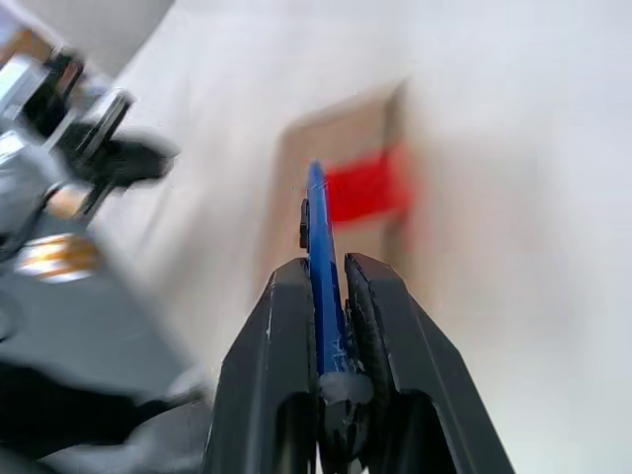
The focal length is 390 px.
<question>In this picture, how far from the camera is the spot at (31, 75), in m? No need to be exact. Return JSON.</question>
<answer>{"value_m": 0.28}</answer>
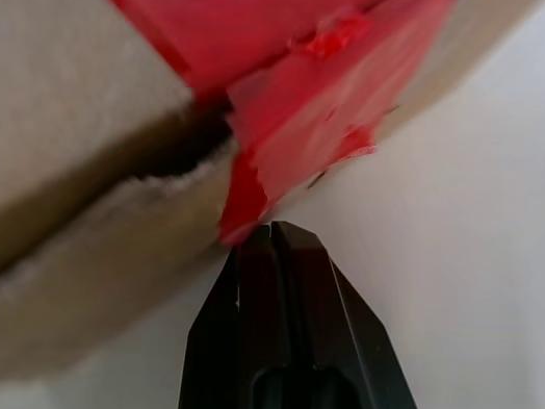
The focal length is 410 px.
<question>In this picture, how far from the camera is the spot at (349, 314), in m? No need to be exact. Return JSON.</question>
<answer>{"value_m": 0.07}</answer>
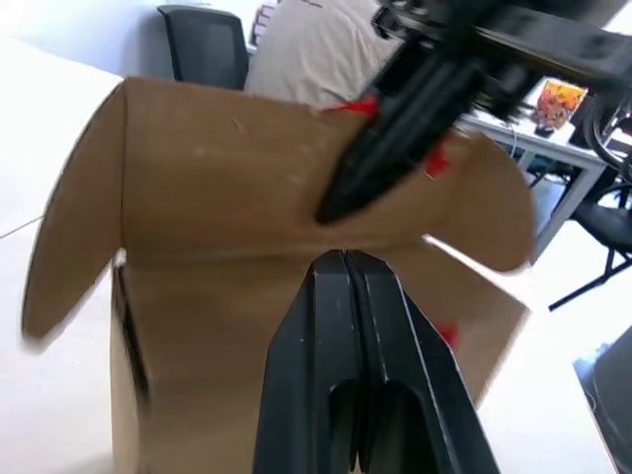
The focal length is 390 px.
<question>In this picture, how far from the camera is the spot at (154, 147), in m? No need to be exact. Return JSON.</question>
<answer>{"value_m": 0.12}</answer>
